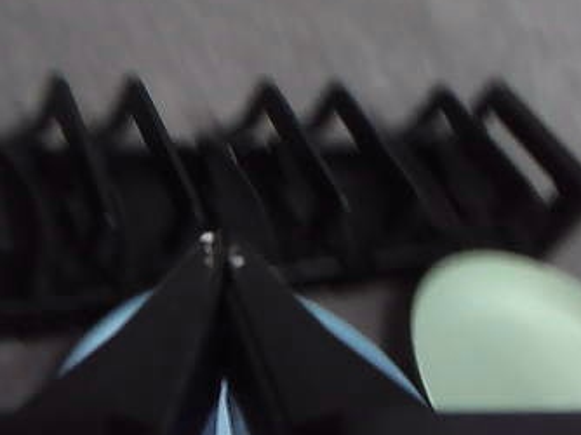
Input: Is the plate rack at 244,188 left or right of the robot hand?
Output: right
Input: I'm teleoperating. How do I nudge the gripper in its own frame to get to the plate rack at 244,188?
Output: Right 0.5 inches, then down 5.8 inches, then forward 12.6 inches
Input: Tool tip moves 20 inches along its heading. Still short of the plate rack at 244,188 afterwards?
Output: Nope
